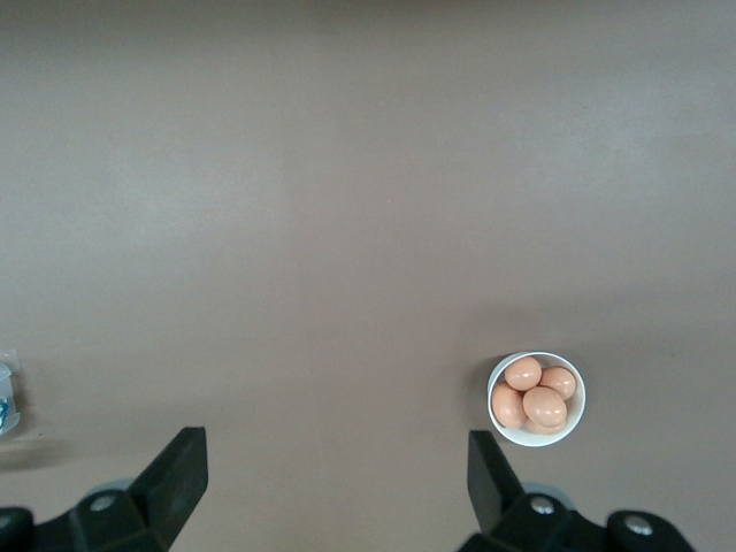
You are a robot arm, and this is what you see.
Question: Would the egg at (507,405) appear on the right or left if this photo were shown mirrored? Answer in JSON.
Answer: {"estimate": "left"}

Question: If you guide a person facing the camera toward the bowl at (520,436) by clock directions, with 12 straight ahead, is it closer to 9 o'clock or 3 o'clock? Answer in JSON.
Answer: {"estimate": "9 o'clock"}

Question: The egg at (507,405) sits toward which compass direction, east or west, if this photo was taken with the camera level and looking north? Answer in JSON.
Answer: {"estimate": "east"}

